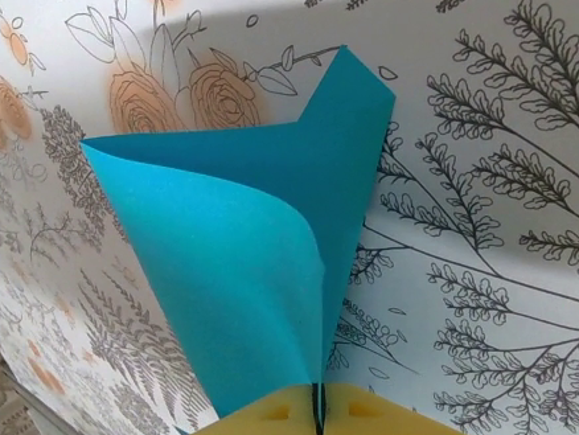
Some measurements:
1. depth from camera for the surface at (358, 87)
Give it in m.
~0.102 meters
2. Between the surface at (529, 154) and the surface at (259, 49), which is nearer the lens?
the surface at (529, 154)
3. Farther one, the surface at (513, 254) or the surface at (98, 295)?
the surface at (98, 295)
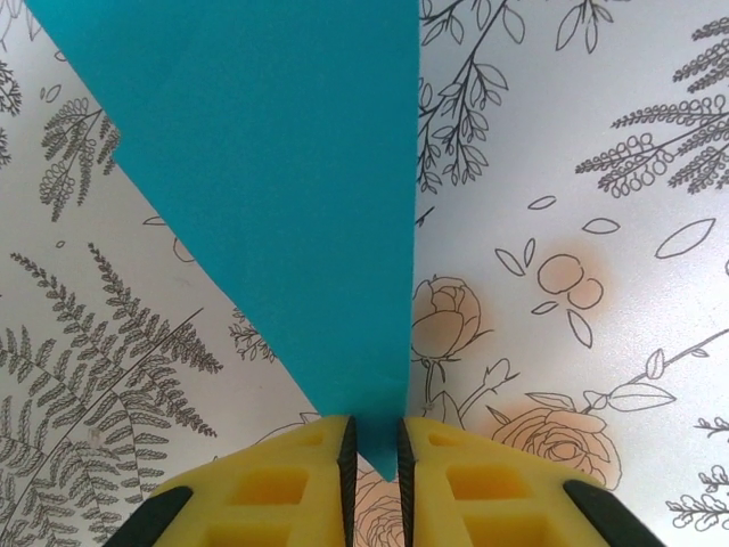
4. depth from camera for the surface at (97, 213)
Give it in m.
~0.117 meters
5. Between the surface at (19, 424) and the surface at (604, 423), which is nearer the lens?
the surface at (604, 423)
